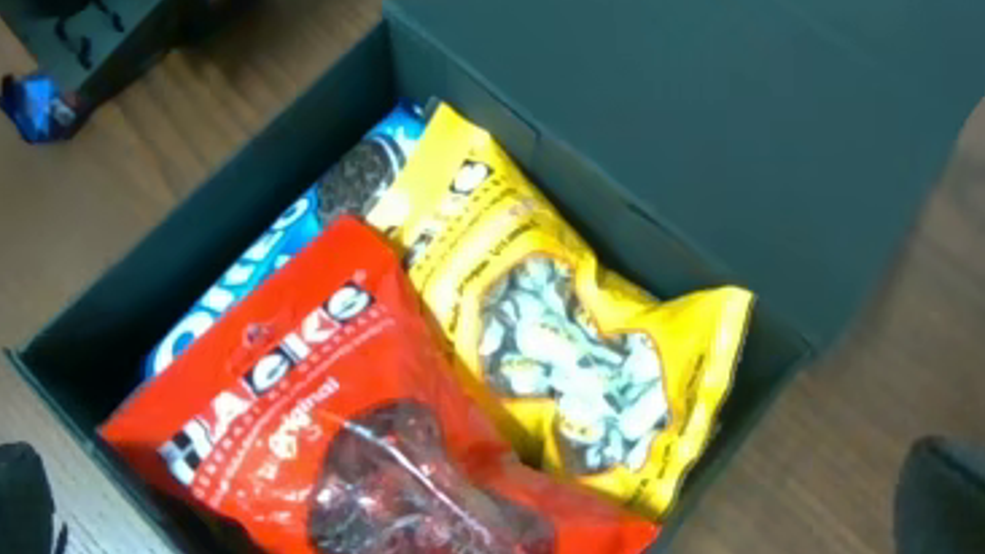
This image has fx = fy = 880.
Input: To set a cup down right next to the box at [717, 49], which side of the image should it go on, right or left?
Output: Right.
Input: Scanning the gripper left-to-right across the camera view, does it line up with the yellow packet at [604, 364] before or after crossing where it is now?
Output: After.
